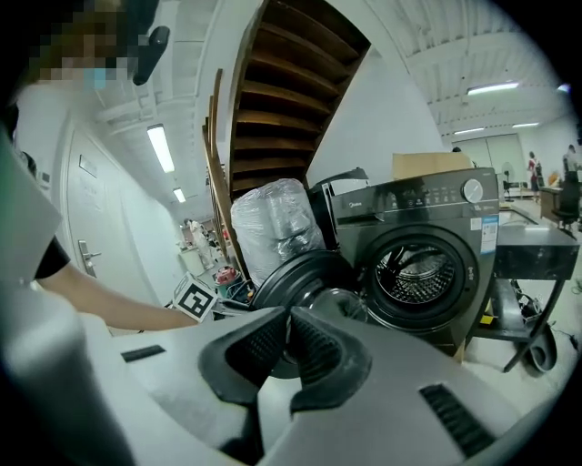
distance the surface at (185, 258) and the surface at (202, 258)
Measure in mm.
Best guess: 460mm.
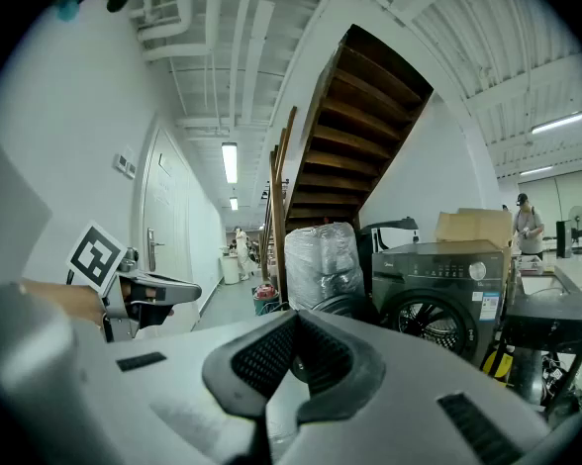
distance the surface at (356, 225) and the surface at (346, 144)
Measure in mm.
Best guess: 1368mm.
